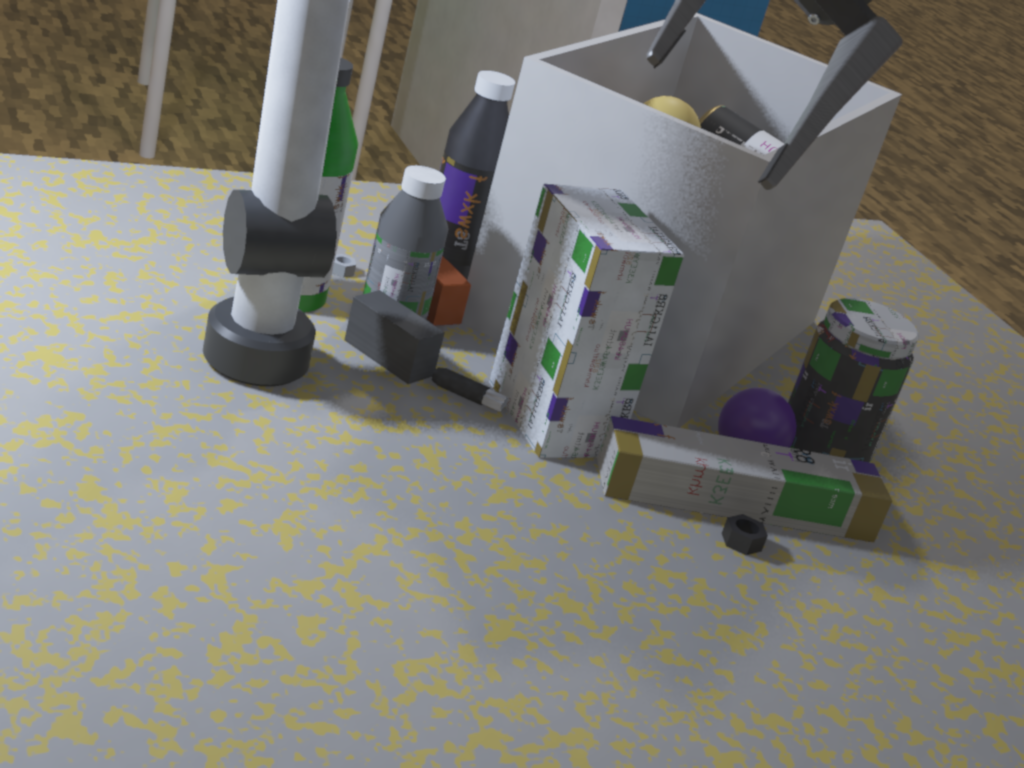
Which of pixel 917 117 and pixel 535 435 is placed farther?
pixel 917 117

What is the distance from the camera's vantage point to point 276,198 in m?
0.993

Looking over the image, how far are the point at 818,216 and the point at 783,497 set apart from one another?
28.2cm

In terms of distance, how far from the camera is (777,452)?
106.4 cm

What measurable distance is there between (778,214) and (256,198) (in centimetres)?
38.0

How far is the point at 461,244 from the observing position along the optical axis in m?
1.248

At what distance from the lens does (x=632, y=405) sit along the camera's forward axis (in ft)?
3.468

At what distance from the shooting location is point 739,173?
1.043 metres

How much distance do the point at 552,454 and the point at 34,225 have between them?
0.447 m

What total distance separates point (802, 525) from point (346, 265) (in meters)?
0.421

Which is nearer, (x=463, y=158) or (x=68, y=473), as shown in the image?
(x=68, y=473)

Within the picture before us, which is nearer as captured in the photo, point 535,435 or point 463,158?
point 535,435

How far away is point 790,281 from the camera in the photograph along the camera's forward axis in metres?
1.231

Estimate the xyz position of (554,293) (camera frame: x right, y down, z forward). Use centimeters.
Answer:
(2.9, -6.2, 103.3)

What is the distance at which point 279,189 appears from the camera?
0.990 m

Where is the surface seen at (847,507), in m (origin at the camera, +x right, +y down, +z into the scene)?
(0.232, 0.085, 1.046)

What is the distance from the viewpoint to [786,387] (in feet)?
4.082
